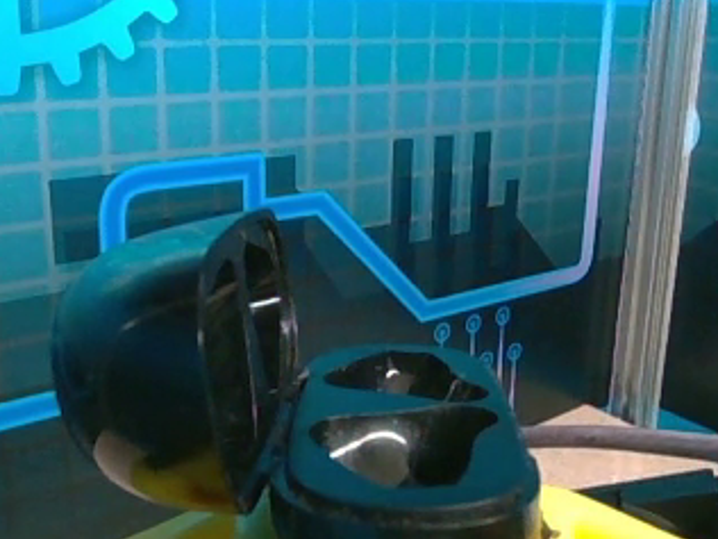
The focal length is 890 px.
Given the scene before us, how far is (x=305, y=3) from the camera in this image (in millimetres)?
604

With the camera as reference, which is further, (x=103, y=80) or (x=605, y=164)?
(x=605, y=164)

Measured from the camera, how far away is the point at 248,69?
591 millimetres

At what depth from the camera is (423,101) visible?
68.9 cm

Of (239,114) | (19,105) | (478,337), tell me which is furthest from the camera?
(478,337)

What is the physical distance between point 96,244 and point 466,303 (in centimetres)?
33.9

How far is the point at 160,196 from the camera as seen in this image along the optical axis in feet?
1.892

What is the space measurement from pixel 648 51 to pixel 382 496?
2.765ft

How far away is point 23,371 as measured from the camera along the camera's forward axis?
1.803ft

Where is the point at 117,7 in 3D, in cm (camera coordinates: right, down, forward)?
(-14.6, -15.8, 52.9)

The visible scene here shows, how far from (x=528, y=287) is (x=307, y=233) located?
0.258 m

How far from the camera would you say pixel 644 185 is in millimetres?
866

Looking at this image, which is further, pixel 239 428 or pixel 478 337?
pixel 478 337

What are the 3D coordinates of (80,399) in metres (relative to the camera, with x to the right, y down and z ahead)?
(-0.025, 0.011, 0.081)

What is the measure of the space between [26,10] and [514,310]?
494mm

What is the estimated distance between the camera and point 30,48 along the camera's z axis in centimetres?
50.5

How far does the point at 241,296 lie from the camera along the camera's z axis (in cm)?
8.9

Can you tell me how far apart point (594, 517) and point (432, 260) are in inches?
25.72

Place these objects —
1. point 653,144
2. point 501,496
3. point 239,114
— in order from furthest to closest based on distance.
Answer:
point 653,144 → point 239,114 → point 501,496

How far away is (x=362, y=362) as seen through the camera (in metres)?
0.094

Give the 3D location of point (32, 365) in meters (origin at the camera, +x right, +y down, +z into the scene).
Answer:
(-0.200, 0.058, 0.552)

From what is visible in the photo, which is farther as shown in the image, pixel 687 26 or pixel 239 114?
pixel 687 26

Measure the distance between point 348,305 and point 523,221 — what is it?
19.8 centimetres
